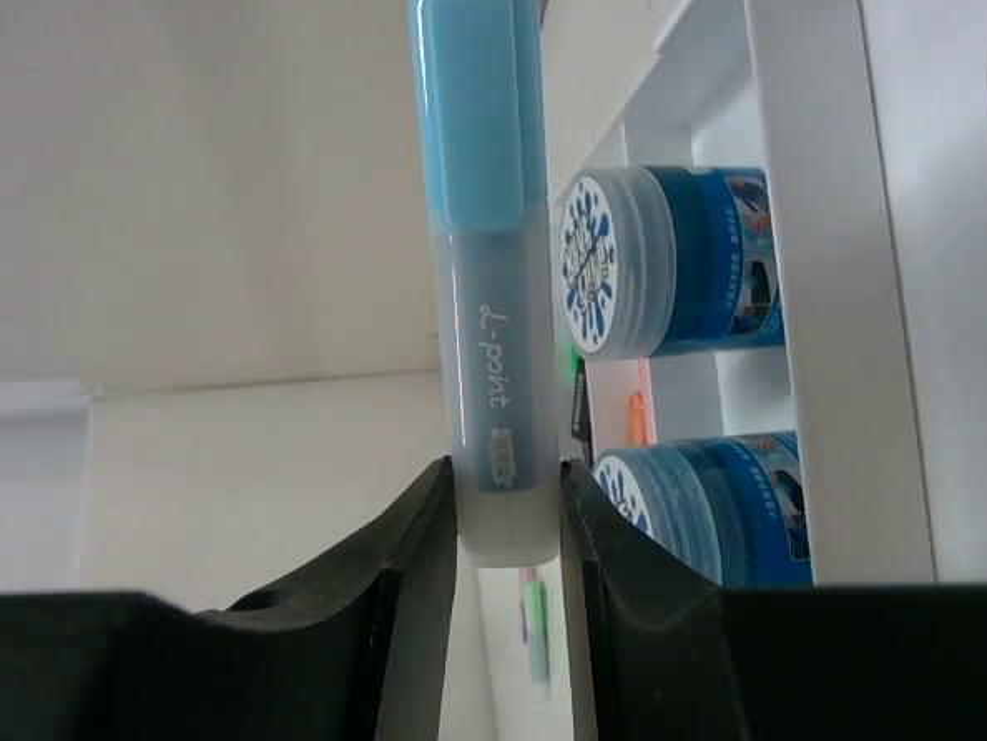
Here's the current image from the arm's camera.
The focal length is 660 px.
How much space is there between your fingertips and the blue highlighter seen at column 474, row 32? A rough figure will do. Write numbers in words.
nine centimetres
